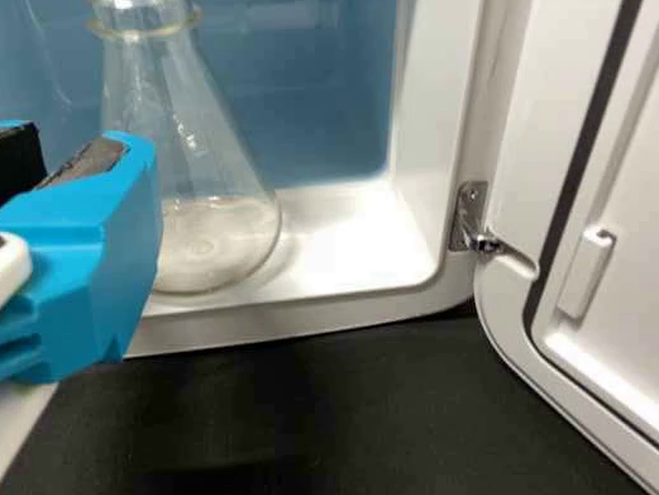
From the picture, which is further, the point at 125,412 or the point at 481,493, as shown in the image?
the point at 125,412

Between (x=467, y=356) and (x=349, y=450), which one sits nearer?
(x=349, y=450)

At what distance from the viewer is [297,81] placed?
1.282 feet

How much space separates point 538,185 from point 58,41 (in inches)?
11.97

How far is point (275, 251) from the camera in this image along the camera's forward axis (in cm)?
26.4

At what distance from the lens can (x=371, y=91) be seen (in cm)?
31.8

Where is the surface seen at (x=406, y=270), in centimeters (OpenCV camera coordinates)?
(3.5, 1.0, 25.2)

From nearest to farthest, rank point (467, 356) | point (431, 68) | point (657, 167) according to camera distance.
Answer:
point (657, 167) → point (431, 68) → point (467, 356)

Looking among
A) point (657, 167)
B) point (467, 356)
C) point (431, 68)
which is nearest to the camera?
point (657, 167)

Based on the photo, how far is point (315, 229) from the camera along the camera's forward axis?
27.7 cm

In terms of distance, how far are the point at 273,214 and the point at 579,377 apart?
15.6 centimetres

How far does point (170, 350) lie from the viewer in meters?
0.249

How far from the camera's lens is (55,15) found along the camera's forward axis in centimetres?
33.4

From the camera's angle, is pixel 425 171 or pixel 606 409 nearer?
pixel 606 409

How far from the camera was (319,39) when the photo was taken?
0.377 m

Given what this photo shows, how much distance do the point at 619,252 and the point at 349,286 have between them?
0.354 feet

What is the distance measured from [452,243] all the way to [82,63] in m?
0.270

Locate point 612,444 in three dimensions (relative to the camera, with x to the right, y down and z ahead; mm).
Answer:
(102, 71, 203)

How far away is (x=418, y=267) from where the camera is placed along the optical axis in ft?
0.823

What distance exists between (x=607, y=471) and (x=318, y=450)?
10.8 cm

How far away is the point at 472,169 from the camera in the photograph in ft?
0.697

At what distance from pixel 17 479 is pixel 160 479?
0.056 m

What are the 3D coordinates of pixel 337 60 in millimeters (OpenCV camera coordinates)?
(5, -130, 385)
